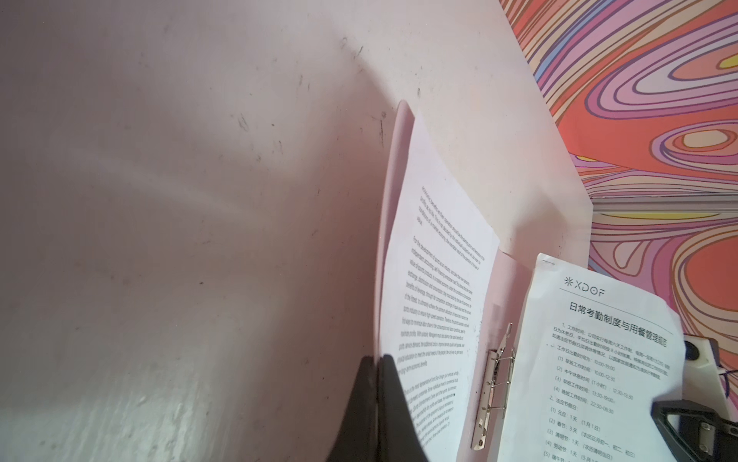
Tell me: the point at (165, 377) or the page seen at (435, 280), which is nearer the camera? The point at (165, 377) is closer.
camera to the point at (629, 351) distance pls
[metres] About 0.274 m.
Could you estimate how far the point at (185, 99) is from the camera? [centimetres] 10.0 cm from the camera.
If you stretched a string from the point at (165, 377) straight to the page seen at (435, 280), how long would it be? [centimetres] It's about 14.2 cm.
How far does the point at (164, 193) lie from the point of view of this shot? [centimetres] Its depth is about 9.7 cm.
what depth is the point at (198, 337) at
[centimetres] It's 10.7 cm away.
